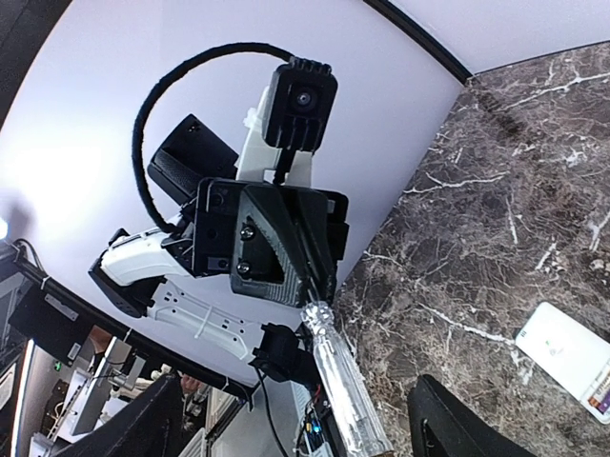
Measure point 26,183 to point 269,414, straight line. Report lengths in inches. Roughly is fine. 31 in.
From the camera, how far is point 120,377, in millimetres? 803 mm.
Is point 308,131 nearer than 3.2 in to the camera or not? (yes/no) No.
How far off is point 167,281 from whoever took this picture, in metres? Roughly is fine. 0.51 m.
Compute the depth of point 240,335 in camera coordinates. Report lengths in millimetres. 516 mm.
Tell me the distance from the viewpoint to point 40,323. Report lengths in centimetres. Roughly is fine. 69 cm.
